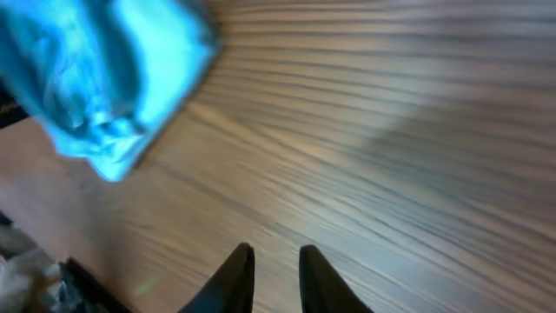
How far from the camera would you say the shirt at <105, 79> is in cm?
approximately 20.6 centimetres
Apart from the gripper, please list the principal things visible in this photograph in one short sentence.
A blue patterned cloth, a brown wood-grain surface and some blurred dark and pale items at the lower left are visible.
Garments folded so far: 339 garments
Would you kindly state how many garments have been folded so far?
339 garments
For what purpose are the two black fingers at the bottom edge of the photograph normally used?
They are normally used to grasp and hold objects.
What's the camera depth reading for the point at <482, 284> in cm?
approximately 15.7 centimetres
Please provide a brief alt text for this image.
Blue fabric on a wood-grain surface, viewed from above a gripper
